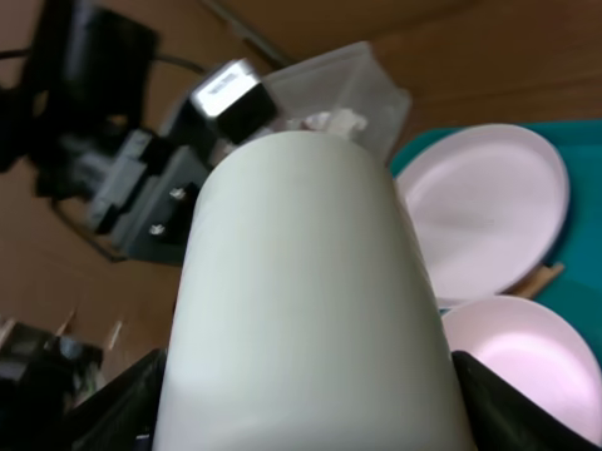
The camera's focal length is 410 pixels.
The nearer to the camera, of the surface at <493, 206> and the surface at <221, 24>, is the surface at <493, 206>.
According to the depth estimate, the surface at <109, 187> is 21 centimeters from the camera.
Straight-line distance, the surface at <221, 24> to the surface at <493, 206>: 72 centimeters.
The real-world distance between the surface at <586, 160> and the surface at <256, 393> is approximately 36 centimeters.
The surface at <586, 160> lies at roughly 32 centimeters from the camera.
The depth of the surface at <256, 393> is 6 centimeters.
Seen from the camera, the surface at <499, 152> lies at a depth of 37 centimeters.
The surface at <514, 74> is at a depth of 42 centimeters.
